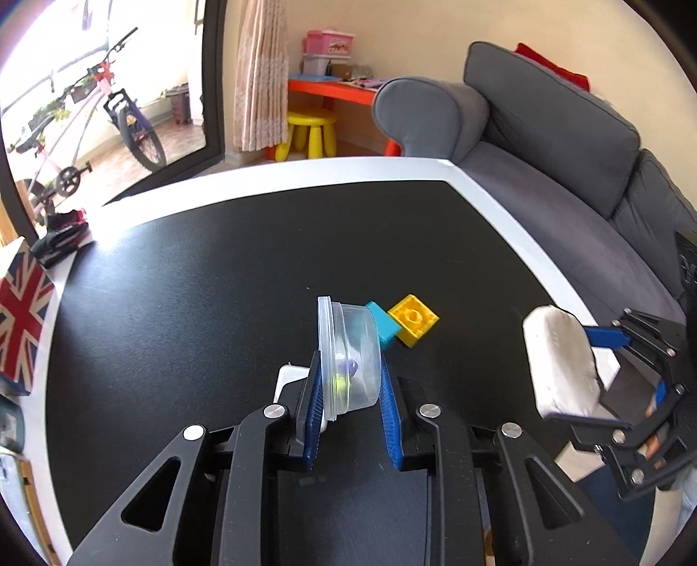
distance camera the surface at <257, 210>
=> Looks like 32 centimeters.
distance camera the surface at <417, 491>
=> Looks like 15 centimeters.
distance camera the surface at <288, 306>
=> Looks like 24 centimeters.
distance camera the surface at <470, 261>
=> Looks like 31 centimeters.
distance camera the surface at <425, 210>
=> Looks like 37 centimeters.
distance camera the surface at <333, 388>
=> Looks like 10 centimeters.
